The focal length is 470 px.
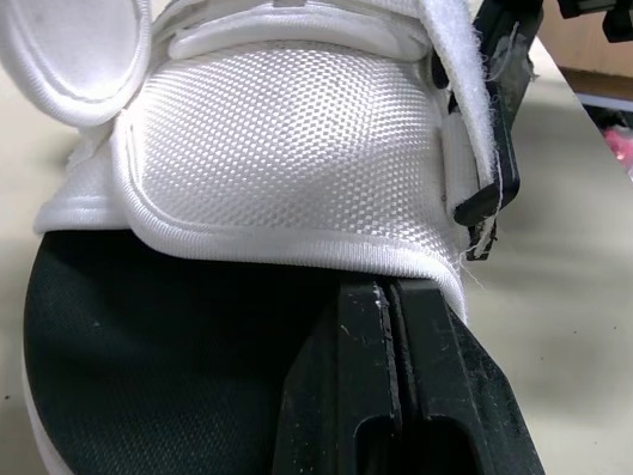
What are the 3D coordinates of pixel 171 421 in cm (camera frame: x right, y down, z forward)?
(-2.6, 3.3, 8.6)

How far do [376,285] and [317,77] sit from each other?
0.048 m

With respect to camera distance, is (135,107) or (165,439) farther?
(135,107)

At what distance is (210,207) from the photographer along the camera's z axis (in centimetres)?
9.0

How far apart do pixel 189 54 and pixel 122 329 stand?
65 millimetres

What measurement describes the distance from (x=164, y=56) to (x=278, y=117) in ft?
0.137

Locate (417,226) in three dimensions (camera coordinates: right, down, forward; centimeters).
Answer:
(1.8, -0.2, 8.5)

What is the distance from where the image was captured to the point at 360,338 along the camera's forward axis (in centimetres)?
6.5

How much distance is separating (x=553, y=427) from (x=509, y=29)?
0.343ft

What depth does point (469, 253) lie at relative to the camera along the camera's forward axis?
4.51 inches

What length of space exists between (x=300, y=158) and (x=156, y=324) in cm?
4.5

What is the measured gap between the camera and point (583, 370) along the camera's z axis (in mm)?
113

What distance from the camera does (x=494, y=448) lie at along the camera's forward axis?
54mm

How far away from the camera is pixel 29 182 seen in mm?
158

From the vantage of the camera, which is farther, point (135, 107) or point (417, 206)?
point (135, 107)

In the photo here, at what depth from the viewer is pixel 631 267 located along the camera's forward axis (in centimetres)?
13.9

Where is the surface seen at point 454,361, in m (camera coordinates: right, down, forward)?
(0.018, 0.016, 0.061)

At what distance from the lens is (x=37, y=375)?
94 millimetres

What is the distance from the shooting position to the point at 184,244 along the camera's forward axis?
9.1cm

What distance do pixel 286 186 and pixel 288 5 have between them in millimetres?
46
